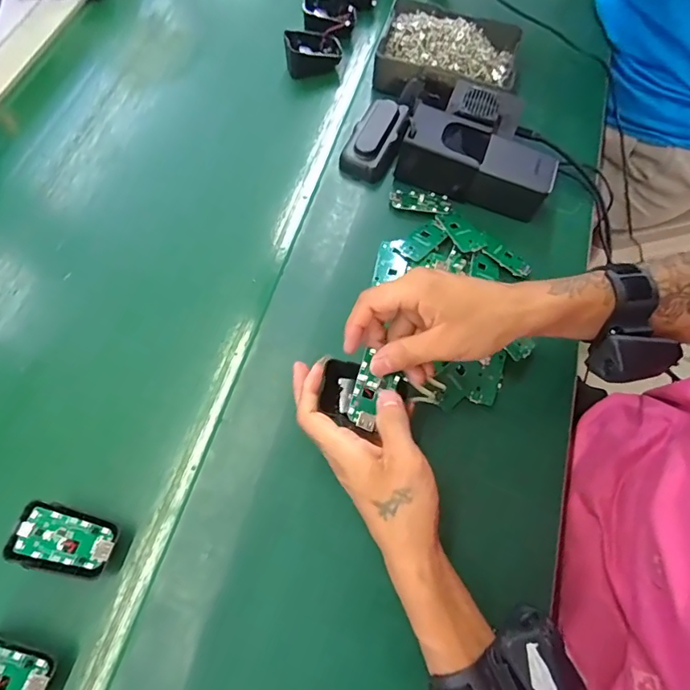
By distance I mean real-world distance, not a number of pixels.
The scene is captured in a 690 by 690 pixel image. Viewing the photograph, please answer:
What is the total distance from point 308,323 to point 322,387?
13.0cm

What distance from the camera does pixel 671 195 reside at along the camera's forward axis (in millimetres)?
698

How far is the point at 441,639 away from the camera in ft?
0.961

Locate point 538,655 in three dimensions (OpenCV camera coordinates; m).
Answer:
(0.111, 0.178, 0.271)

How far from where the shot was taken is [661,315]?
14.28 inches

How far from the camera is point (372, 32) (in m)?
0.643

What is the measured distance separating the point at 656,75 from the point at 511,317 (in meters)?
0.531

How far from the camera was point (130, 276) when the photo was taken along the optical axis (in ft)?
2.215

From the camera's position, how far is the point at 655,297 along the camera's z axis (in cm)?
35.2

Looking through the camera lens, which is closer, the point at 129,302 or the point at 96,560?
the point at 96,560

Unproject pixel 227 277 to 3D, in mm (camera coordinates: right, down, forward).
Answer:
(-175, -101, 707)

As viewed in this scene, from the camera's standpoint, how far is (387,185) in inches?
20.21

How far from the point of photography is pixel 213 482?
1.266ft

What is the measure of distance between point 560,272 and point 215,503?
397 mm

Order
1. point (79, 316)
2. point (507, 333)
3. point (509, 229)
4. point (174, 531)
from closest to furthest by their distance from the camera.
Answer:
point (507, 333) → point (174, 531) → point (509, 229) → point (79, 316)

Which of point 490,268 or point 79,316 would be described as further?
point 79,316

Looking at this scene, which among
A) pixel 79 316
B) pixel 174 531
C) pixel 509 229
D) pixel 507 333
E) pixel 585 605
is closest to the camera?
pixel 507 333

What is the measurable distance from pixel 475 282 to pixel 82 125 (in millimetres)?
503

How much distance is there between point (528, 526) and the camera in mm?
402

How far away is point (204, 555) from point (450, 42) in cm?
58.6

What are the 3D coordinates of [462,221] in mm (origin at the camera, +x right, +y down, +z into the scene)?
(123, -129, 489)

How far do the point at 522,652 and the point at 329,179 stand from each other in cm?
45.0

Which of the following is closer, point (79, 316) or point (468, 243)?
point (468, 243)
